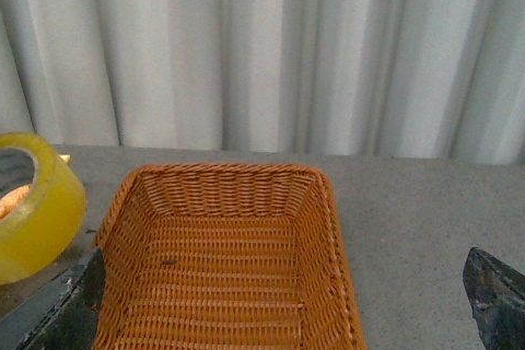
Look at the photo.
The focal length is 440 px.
1. Seen in the photo, is the basket at (229, 318) positioned left or right of the tape?
[A] left [B] right
B
2. Would the gripper's fingertips pass the tape on a forward move of 7 cm?
[A] Yes [B] No
B
3. Which way, up or down in the image, would the basket at (229, 318) have to slide to end up at the tape?
[A] up [B] down
A
